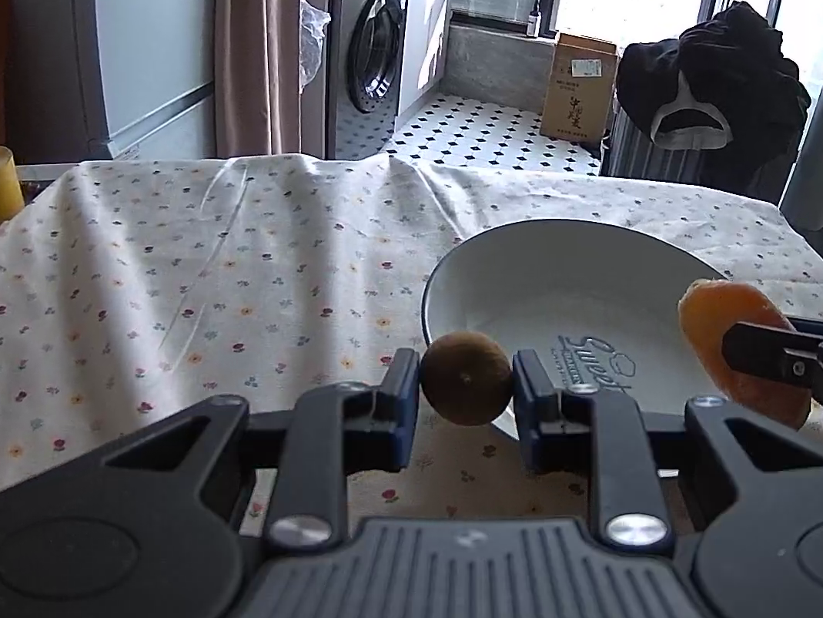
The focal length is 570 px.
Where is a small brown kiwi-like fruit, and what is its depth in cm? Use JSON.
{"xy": [464, 367], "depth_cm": 13.4}
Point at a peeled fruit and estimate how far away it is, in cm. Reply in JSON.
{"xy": [712, 305], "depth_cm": 21.2}
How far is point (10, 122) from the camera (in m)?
0.797
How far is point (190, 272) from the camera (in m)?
0.342
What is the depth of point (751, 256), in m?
0.450
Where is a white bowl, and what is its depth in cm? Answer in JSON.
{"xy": [588, 295], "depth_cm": 36.3}
